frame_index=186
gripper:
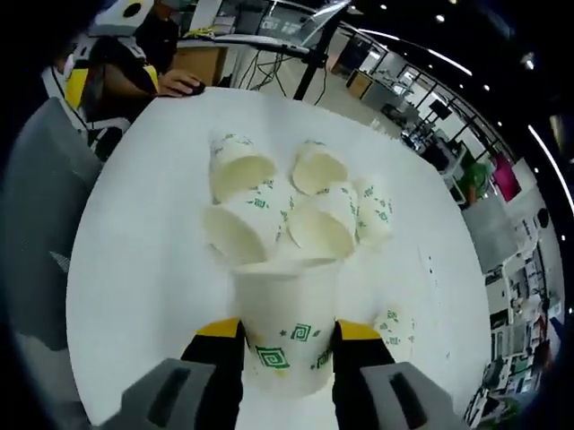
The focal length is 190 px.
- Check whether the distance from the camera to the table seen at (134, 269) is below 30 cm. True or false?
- true
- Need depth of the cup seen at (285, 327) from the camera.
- Somewhere near 8.1 cm.
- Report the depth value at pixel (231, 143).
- Approximately 20.3 cm.
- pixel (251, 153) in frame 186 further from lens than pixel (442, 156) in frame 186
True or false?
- false
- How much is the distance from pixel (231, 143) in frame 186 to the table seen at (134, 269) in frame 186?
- Looks like 18.2 cm.
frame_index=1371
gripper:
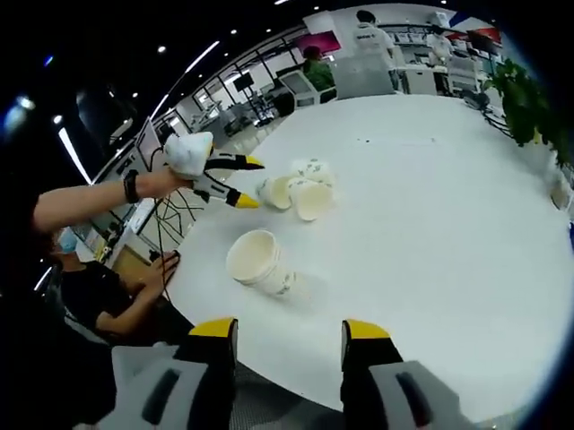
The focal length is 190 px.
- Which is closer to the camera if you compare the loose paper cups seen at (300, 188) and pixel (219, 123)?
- The closer one is the loose paper cups seen at (300, 188).
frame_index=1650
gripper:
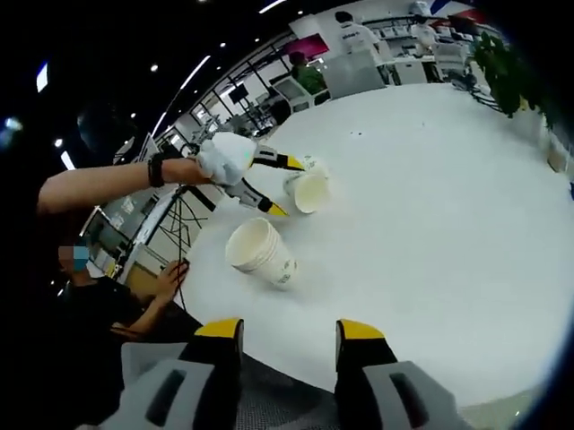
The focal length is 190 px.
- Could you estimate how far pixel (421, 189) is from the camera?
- Depth: 26.6 cm.
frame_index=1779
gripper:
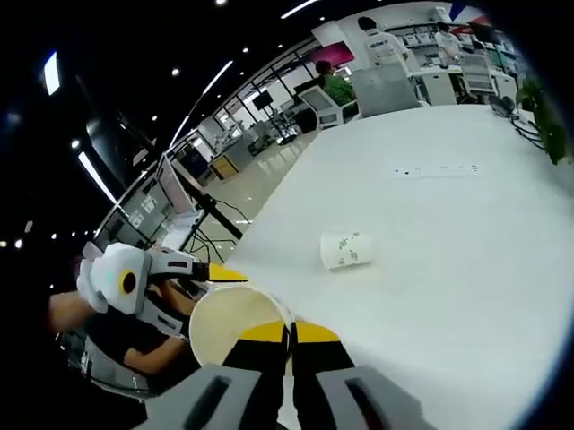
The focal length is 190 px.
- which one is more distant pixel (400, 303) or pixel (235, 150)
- Pixel (235, 150) is further.
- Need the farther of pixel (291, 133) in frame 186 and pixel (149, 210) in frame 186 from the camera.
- Pixel (291, 133) in frame 186.
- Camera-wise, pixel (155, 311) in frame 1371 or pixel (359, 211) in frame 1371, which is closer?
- Pixel (359, 211) in frame 1371 is closer.
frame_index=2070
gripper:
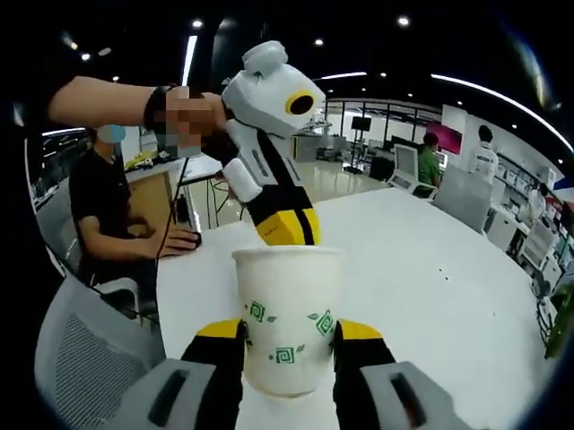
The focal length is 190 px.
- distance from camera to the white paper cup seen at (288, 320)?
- Approximately 8.5 cm.
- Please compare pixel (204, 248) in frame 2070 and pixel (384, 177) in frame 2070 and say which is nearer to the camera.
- Pretty sure it's pixel (204, 248) in frame 2070.
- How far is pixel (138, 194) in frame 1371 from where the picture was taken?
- 26.8 cm from the camera.
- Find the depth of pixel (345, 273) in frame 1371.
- About 26.9 cm.
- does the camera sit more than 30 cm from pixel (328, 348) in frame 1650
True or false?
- false
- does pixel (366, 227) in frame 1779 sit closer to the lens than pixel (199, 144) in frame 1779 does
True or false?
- true
